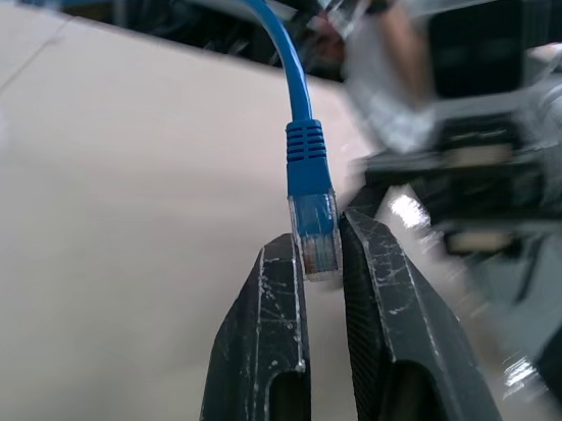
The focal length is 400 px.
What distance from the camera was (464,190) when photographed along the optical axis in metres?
0.16

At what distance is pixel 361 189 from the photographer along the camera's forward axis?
0.600ft

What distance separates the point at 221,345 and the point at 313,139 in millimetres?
62

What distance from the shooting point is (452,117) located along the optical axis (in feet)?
0.55

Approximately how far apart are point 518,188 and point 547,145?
1.9cm

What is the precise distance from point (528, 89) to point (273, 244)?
0.13 m

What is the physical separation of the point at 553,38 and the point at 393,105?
6.6cm

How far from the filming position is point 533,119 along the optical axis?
15.7cm

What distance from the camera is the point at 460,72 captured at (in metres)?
0.16

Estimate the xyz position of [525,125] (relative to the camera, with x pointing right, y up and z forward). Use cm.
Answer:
(9.5, 3.3, 15.5)

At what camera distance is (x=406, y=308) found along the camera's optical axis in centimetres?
6.3

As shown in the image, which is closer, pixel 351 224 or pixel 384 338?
pixel 384 338

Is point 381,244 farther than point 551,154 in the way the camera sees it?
No

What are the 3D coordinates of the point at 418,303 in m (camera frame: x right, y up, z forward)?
(0.022, -0.015, 0.064)

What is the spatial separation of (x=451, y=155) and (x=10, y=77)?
0.40m

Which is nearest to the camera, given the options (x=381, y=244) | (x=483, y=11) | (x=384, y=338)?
(x=384, y=338)

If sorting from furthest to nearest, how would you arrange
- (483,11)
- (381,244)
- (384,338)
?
(483,11)
(381,244)
(384,338)

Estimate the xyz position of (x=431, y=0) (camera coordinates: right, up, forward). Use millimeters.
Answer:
(58, 80, 153)

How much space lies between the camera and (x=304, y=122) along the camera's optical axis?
11.1 centimetres

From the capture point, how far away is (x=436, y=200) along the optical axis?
0.17 metres

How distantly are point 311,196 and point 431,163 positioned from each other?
0.09m

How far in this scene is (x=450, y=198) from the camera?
0.17 metres

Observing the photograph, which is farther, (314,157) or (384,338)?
(314,157)
